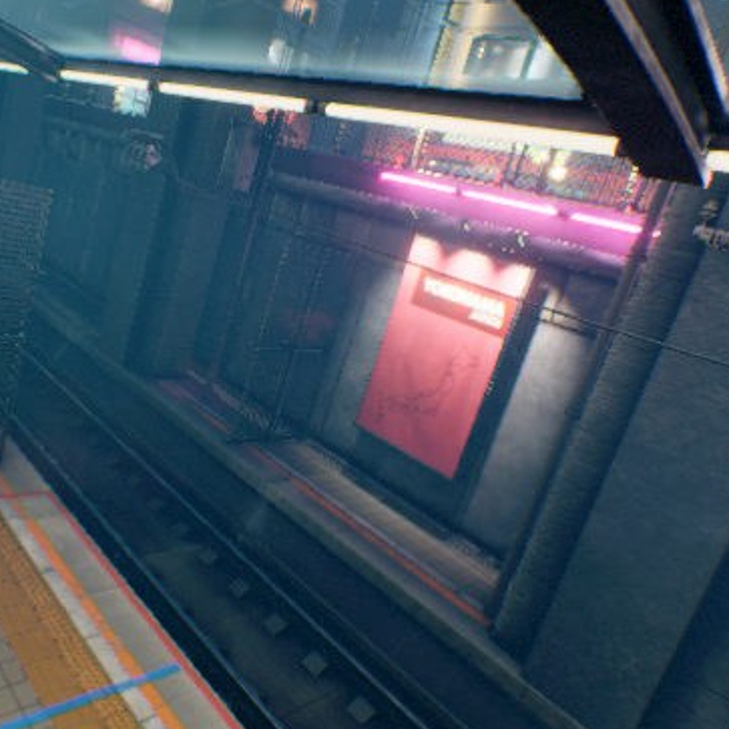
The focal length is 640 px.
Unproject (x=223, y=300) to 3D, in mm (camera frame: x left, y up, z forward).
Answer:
(4292, 1948, 18784)

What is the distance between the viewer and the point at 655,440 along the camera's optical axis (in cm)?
917

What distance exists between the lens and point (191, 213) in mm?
16347

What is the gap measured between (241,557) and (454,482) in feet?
15.6

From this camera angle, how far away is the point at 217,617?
35.4 feet

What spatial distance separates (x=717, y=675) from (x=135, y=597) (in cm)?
761

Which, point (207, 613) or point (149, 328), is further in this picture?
point (149, 328)

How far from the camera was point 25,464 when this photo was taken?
1080 cm

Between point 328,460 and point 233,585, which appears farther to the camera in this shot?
point 328,460

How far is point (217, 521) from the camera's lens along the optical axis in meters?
14.0

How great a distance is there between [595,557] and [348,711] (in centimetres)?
427

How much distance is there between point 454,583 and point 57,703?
744 cm

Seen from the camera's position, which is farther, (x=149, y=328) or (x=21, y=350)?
(x=149, y=328)

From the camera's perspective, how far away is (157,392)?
16.4m

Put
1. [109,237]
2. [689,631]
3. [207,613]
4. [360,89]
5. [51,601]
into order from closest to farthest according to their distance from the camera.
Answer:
[360,89] → [51,601] → [689,631] → [207,613] → [109,237]

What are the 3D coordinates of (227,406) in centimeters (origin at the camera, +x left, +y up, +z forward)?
(378, -113, 1709)

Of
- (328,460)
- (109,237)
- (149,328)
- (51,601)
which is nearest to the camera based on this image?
(51,601)

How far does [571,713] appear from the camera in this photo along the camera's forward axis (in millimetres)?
9774

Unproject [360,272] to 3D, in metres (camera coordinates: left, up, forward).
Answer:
(0.20, 2.25, 15.66)

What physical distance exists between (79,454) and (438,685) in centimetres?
913

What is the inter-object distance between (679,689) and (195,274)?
44.3 ft

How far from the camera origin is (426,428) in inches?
539

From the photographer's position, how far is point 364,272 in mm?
15585
